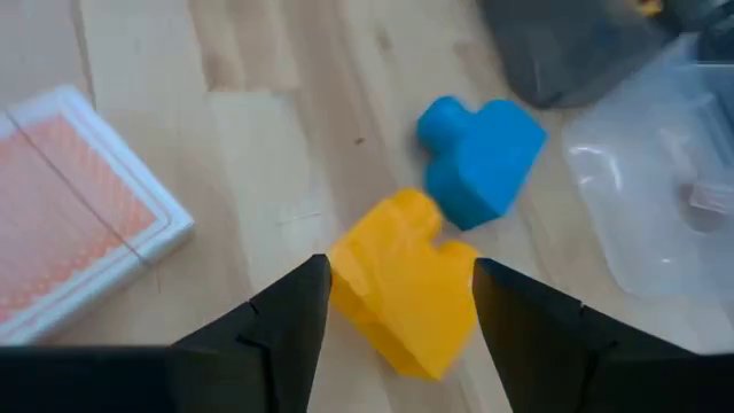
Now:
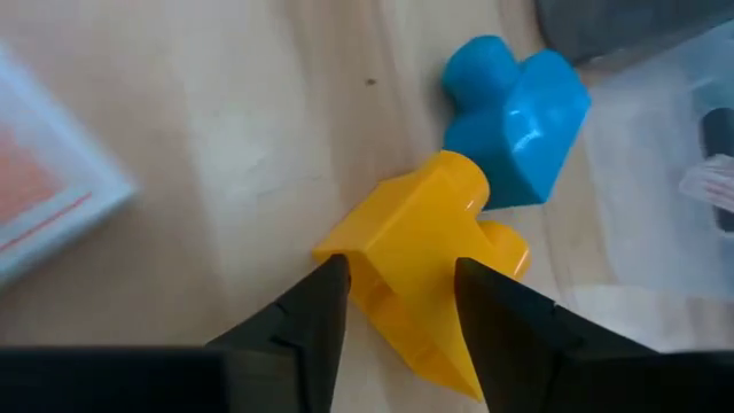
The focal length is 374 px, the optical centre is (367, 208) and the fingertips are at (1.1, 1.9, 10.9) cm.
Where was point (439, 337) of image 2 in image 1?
[402, 334]
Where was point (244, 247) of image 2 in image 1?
[268, 263]
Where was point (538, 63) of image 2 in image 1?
[489, 111]
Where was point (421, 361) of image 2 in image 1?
[398, 360]
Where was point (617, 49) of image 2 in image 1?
[579, 87]
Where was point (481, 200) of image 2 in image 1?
[435, 225]
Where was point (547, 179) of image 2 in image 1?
[504, 199]
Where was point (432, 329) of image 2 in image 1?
[397, 329]
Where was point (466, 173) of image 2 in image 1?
[418, 205]
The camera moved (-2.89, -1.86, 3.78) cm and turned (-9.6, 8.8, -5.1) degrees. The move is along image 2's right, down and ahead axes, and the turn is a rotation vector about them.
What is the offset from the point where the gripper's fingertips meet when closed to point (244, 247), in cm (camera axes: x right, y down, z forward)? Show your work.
Same point in image 1: (268, 263)
Lens distortion: small
With the camera's turn undone = (268, 263) rotated by (9.6, -8.8, 5.1) degrees = (203, 189)
Shift in y = 189 - 247 = -58 px
Pixels from centre = 189 - 208 = -19 px
Depth = (focal length × move down - pixels from centre × move ahead) / shift = (374 × (-1.86) - (-19) × 3.78) / (-58) = (-695.64 - (-71.82)) / (-58) = -623.82 / (-58) = 10.8 cm
Right of the camera = (x - centre x) × depth / focal length = (244 - 367) × 10.8 / 374 = -3.6 cm
Down from the camera = (y - centre y) × depth / focal length = (247 - 208) × 10.8 / 374 = 1.1 cm
From the fingertips = (right, down, depth) - fingertips = (-3.6, 1.1, 10.8) - (1.1, 1.9, 10.9) = (-4.7, -0.8, -0.1) cm
Would the fingertips close on that exact spot? maybe
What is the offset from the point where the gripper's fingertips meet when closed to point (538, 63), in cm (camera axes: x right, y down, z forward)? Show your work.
Same point in image 1: (489, 111)
Lens distortion: small
With the camera's turn undone = (489, 111) rotated by (9.6, -8.8, 5.1) degrees = (444, 55)
Shift in x = 444 - 538 = -94 px
Pixels from centre = 444 - 367 = 77 px
Depth = (focal length × move right - pixels from centre × move ahead) / shift = (374 × (-2.89) - 77 × 3.78) / (-94) = (-1080.86 - 291.06) / (-94) = -1371.92 / (-94) = 14.6 cm
Right of the camera = (x - centre x) × depth / focal length = (538 - 367) × 14.6 / 374 = 6.7 cm
Down from the camera = (y - centre y) × depth / focal length = (63 - 208) × 14.6 / 374 = -5.7 cm
From the fingertips = (right, down, depth) - fingertips = (6.7, -5.7, 14.6) - (1.1, 1.9, 10.9) = (5.6, -7.6, 3.7) cm
Would the fingertips close on that exact spot? no
